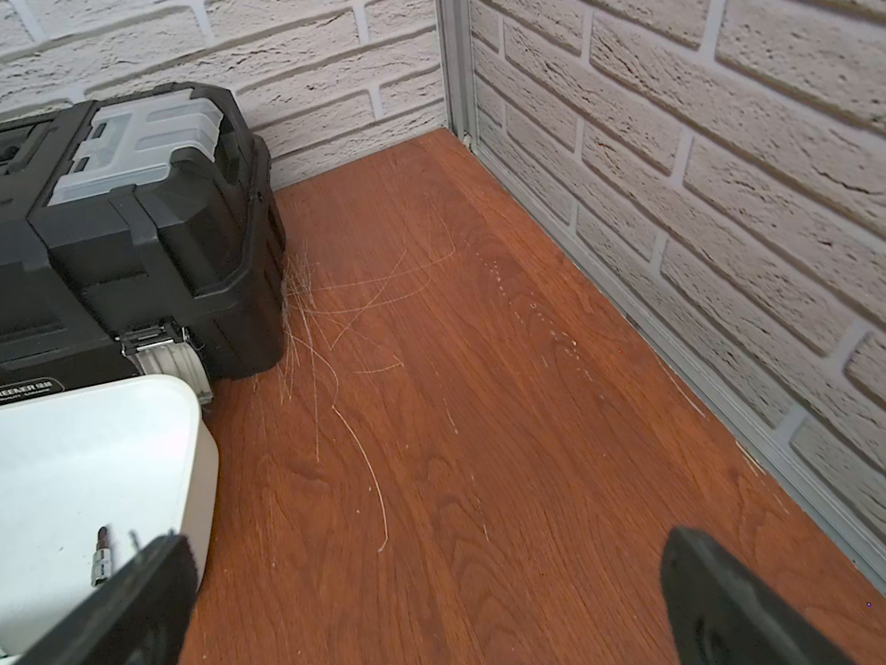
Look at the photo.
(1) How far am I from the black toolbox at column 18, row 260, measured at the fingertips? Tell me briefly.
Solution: 34.9 cm, roughly.
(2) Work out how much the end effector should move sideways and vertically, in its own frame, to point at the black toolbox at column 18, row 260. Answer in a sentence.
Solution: It's 26.5 cm to the left and 4.3 cm down.
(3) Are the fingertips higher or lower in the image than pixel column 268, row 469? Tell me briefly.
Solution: In the image, the fingertips appear lower than pixel column 268, row 469.
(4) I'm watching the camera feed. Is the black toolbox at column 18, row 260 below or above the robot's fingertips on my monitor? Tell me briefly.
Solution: In the picture, the black toolbox at column 18, row 260 is above the robot's fingertips.
